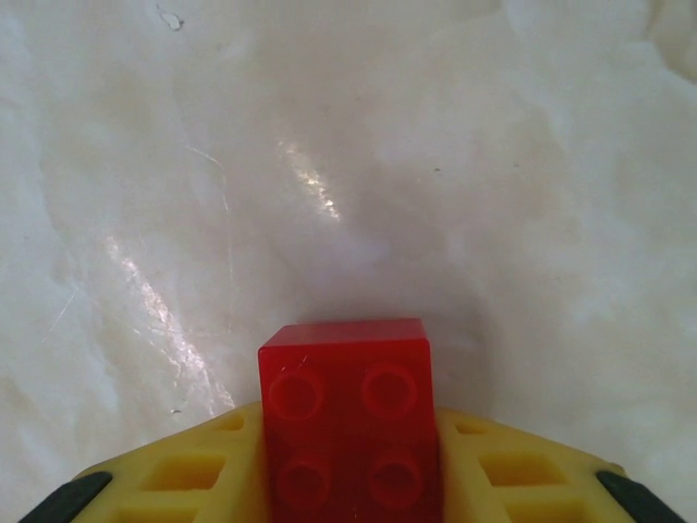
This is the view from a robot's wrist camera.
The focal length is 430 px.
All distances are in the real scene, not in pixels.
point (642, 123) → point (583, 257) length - 3.3 cm.
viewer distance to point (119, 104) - 10.1 cm.
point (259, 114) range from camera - 10.0 cm.
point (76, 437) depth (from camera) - 10.6 cm.
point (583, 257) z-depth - 9.9 cm.
